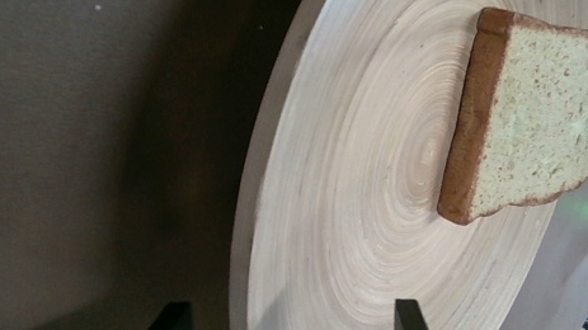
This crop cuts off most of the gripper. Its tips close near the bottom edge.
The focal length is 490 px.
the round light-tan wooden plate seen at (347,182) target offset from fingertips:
right 1.9 cm, then up 4.1 cm, then forward 3.7 cm
